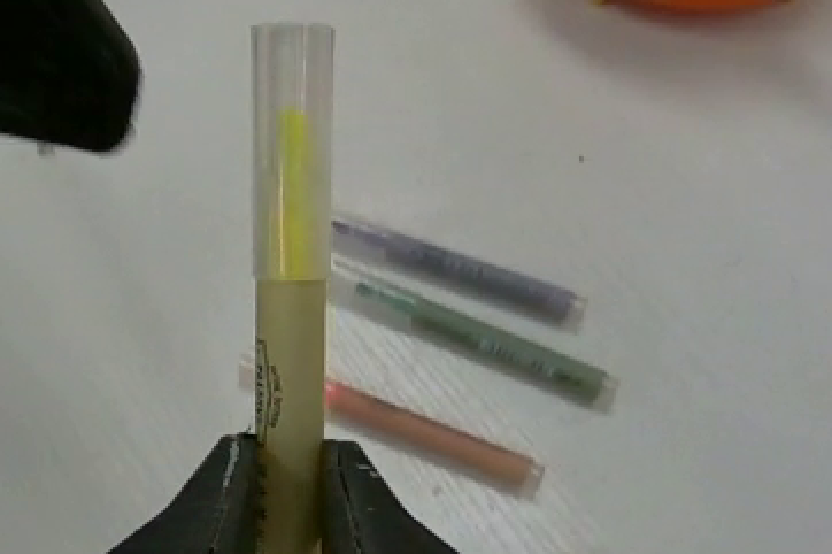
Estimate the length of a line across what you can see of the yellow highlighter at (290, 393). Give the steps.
Real span ~ 1.1 cm
Opposite edges: (256, 393), (325, 393)
Apparent span = 325 - 256 = 69 px
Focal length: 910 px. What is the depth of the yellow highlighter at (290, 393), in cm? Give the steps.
Distance = focal length * real span / apparent span = 910 * 1.1 / 69 = 14.5 cm
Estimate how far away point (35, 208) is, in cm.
39.7
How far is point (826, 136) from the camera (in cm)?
38.6
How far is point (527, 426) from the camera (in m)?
0.33
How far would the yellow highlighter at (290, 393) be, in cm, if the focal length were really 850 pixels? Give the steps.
Distance = focal length * real span / apparent span = 850 * 1.1 / 69 = 13.6 cm
